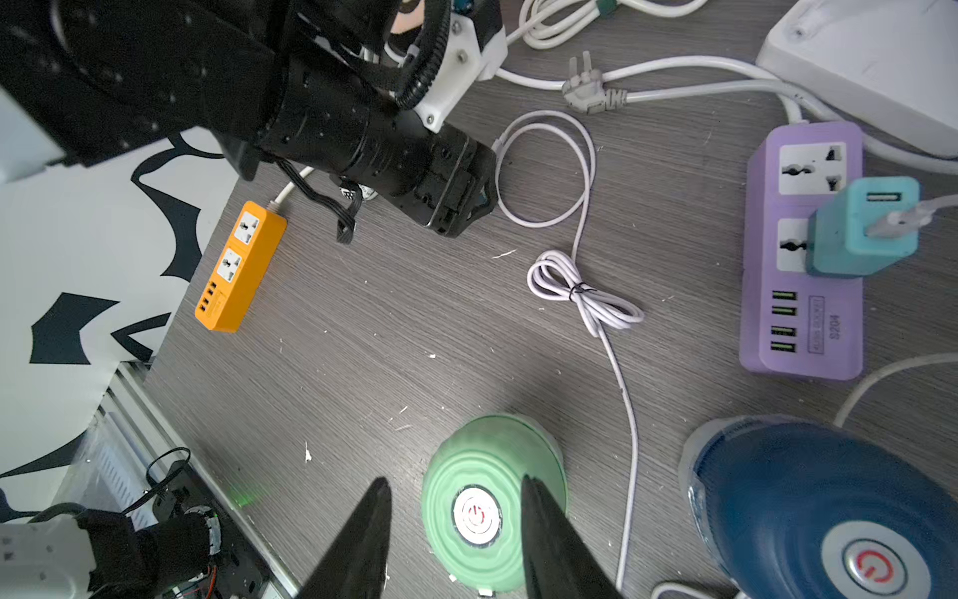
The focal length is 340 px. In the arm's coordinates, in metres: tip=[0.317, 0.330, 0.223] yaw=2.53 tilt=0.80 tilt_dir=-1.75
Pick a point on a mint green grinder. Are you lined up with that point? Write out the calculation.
Mint green grinder: pixel (493, 508)
Where the gripper would land, going straight down: (545, 437)
Gap right in the image ≈ -0.021 m
Gap up in the image ≈ -0.031 m
Image right, in the arm's axes = (cos(yaw), sin(yaw)) = (cos(2.53), sin(2.53)) = (-0.819, 0.574)
Image up, in the arm's axes = (-sin(yaw), cos(yaw)) = (-0.574, -0.819)
Move = gap right * image right + gap up * image up = -0.021 * (-0.819, 0.574) + (-0.031) * (-0.574, -0.819) = (0.035, 0.013) m
Target = tip + move = (0.317, 0.330) + (0.035, 0.013) = (0.352, 0.343) m
Length of the move = sqrt(0.035^2 + 0.013^2) = 0.037 m
Lined up (within 0.02 m)? 0.037 >= 0.02, so no
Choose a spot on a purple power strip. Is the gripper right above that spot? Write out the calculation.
Purple power strip: pixel (803, 331)
Where the gripper would land, going straight down: (545, 437)
Gap right in the image ≈ 0.155 m
Gap up in the image ≈ 0.062 m
Image right, in the arm's axes = (cos(yaw), sin(yaw)) = (cos(2.53), sin(2.53)) = (-0.819, 0.574)
Image up, in the arm's axes = (-sin(yaw), cos(yaw)) = (-0.574, -0.819)
Move = gap right * image right + gap up * image up = 0.155 * (-0.819, 0.574) + 0.062 * (-0.574, -0.819) = (-0.163, 0.038) m
Target = tip + move = (0.317, 0.330) + (-0.163, 0.038) = (0.154, 0.368) m
Length of the move = sqrt((-0.163)^2 + 0.038^2) = 0.167 m
Lined up (within 0.02 m)? 0.167 >= 0.02, so no
